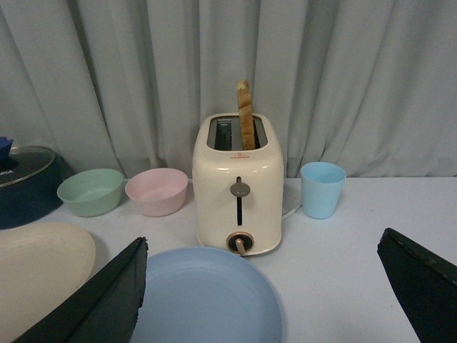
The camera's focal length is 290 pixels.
Which of the gripper's sides, right or left, faces the blue cup from the wrist camera's view?
=> Right.
If a plan requires the blue cup to be left of the gripper in the camera view, is that requirement met?
=> No.
